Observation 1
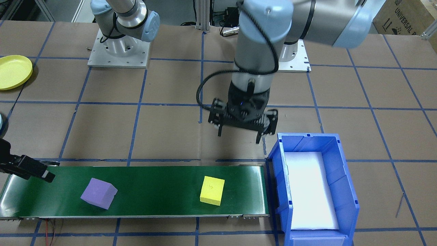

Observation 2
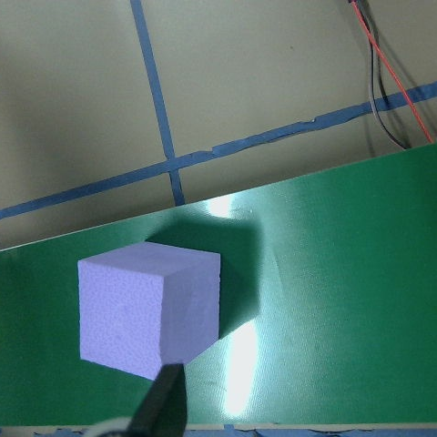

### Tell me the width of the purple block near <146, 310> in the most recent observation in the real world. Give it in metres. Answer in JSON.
{"answer_m": 0.084}

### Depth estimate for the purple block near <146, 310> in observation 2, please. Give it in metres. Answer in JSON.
{"answer_m": 0.231}

